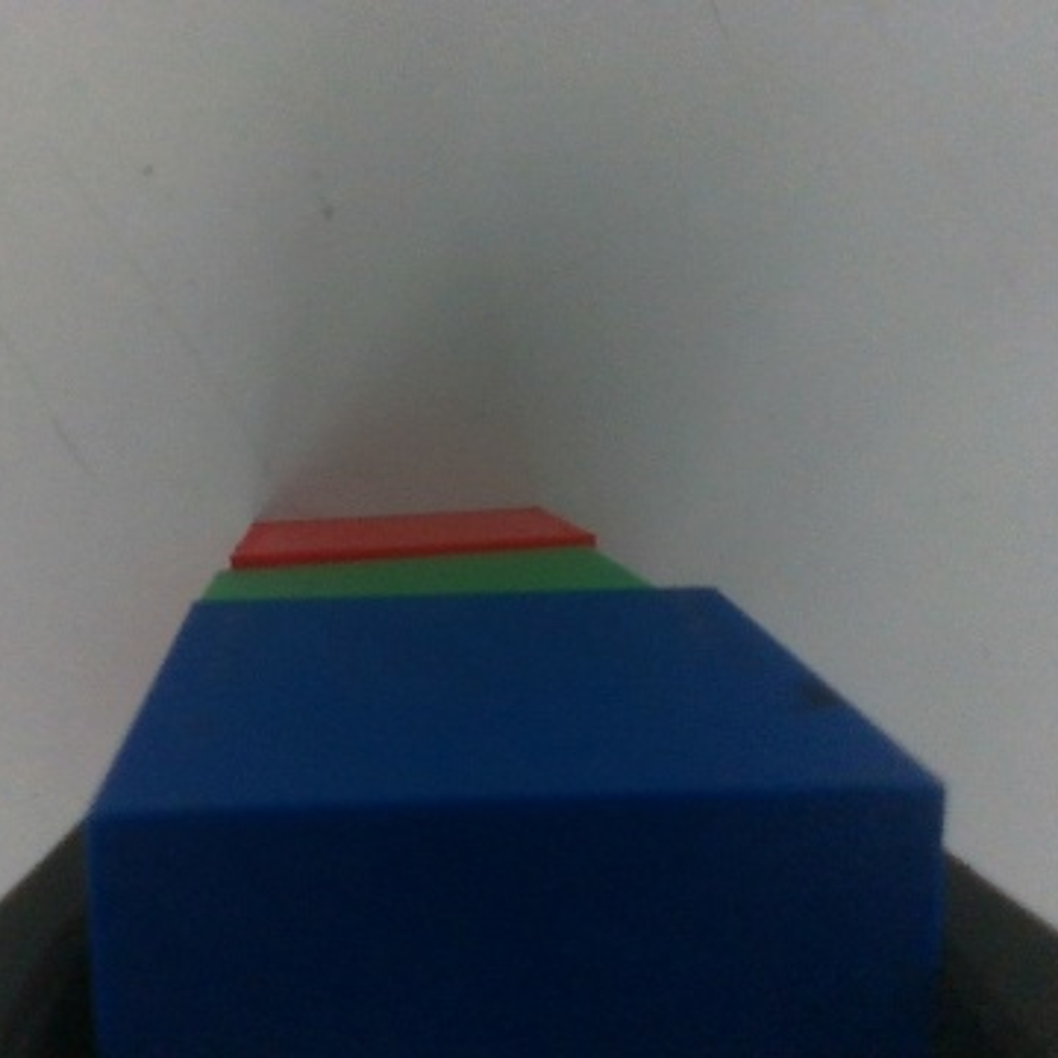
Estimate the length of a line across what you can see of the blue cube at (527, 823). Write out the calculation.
Actual size ≈ 5.7 cm
Endpoints: (89, 827), (938, 821)
Size in pixels = √((938 - 89)² + (827 - 821)²) = 849 px
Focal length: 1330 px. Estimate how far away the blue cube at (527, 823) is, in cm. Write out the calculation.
Distance from the camera = focal length × actual size / size in pixels = 1330 × 5.7 / 849 = 8.9 cm
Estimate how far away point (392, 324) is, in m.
0.222
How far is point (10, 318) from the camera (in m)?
0.217
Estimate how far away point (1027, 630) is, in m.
0.237
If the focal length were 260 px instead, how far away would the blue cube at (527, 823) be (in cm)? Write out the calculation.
Distance from the camera = focal length × actual size / size in pixels = 260 × 5.7 / 849 = 1.7 cm
